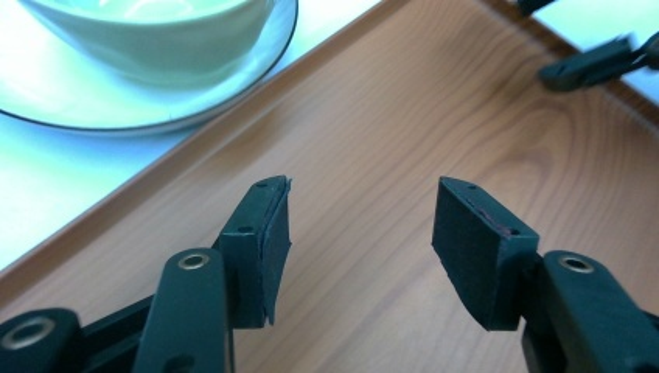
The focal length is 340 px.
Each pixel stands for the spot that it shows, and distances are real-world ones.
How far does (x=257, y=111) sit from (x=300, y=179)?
4.7 centimetres

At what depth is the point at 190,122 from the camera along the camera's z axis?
0.158m

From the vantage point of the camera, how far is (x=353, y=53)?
0.221 meters

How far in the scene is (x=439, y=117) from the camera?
0.212 metres

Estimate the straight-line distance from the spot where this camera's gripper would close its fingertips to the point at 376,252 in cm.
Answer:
6.5

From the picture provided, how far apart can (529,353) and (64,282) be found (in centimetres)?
17.1

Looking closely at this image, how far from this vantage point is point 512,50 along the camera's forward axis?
0.807 feet

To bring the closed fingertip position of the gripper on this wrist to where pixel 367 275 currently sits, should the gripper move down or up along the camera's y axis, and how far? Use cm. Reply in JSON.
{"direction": "down", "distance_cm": 3.6}

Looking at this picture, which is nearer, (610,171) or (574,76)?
(574,76)

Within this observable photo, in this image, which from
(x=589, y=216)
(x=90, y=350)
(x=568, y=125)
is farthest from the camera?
(x=568, y=125)

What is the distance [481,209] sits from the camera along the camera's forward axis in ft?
0.270

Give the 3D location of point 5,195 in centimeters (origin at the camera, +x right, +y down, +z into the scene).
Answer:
(-14.9, 0.4, 15.4)

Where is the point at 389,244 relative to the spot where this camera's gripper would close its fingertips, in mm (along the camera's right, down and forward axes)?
(21, 22, 61)

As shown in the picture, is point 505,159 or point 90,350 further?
point 505,159

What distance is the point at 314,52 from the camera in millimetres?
202

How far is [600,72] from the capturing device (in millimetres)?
171

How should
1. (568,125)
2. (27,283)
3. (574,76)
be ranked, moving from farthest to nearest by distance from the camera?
(568,125)
(574,76)
(27,283)

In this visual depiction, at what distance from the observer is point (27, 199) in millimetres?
155

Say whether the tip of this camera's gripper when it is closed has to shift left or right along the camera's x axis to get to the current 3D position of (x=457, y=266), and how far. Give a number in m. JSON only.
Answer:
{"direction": "right", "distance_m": 0.025}

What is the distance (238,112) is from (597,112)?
24.5 centimetres

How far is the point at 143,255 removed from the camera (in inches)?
6.01

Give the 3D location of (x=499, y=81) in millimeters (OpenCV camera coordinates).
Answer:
(118, -73, 233)

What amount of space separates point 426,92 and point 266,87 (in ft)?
0.339

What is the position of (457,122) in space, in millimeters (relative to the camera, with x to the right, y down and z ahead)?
(81, -41, 214)

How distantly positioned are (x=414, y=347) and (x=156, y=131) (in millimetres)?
156

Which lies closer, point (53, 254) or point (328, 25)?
point (53, 254)
